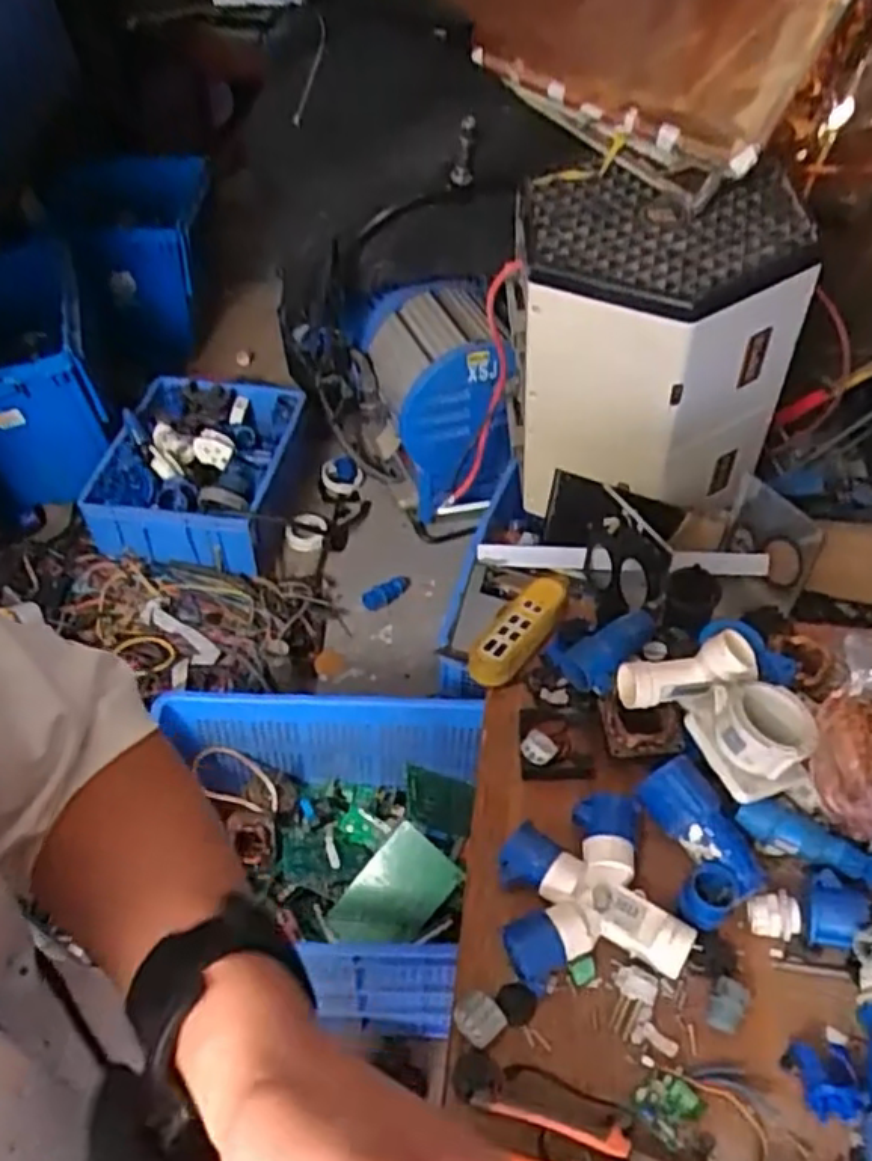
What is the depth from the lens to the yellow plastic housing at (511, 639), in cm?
106.3
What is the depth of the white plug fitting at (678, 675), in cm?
92.1
